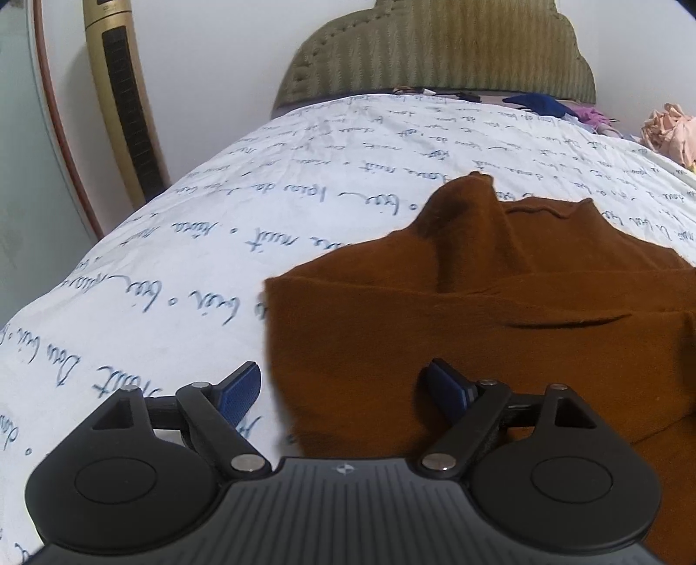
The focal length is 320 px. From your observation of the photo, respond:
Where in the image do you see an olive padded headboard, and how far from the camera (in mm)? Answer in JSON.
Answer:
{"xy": [435, 52], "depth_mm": 984}

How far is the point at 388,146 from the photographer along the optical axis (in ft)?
1.193

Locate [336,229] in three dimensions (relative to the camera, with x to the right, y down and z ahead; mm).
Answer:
(-6, -45, 243)

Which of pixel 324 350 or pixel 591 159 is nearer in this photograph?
pixel 324 350

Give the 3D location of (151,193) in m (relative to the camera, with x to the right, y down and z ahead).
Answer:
(-0.530, -0.262, 0.755)

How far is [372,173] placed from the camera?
0.997 ft

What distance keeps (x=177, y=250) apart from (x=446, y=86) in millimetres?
1300

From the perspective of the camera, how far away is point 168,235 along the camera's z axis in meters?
0.233

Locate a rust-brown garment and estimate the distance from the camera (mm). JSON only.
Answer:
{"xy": [435, 313], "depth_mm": 169}

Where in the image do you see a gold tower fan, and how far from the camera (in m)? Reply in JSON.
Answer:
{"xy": [122, 87], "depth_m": 0.546}

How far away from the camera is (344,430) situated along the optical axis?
0.130 m

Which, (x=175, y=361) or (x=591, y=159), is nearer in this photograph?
(x=175, y=361)

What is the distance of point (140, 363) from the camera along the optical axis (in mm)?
155

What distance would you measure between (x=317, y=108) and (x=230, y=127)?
51.6cm

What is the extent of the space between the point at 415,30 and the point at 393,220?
1.130 metres

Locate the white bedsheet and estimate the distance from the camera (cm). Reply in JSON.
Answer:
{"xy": [174, 270], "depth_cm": 20.6}

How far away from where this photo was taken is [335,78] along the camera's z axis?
3.061ft

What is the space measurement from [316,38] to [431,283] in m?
1.049

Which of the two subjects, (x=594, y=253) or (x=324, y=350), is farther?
(x=594, y=253)

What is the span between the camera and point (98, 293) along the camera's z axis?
0.186 metres

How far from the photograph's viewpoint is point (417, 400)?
13.8cm
